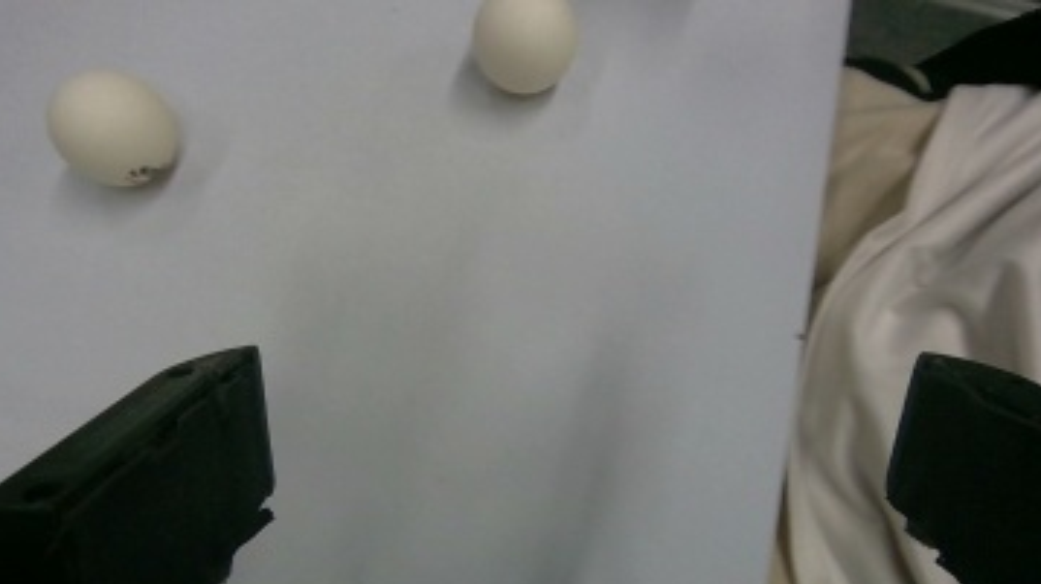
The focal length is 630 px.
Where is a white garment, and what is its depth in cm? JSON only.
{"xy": [990, 280], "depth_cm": 24.7}
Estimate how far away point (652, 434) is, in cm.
21.5
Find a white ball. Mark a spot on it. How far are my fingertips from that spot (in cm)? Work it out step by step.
Where the fingertips would meet: at (574, 391), depth: about 11.4 cm
White ball: at (111, 120), depth: about 21.5 cm
Forward = object depth - fingertip depth = 21.5 - 11.4 = 10.1 cm
Right of the fingertips: about -15.0 cm
Down from the fingertips: about -8.6 cm
Total distance = sqrt(forward^2 + right^2 + down^2) = sqrt(10.1^2 + (-15.0)^2 + (-8.6)^2) = 20.0 cm
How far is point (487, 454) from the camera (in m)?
0.212
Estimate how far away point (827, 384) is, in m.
0.257
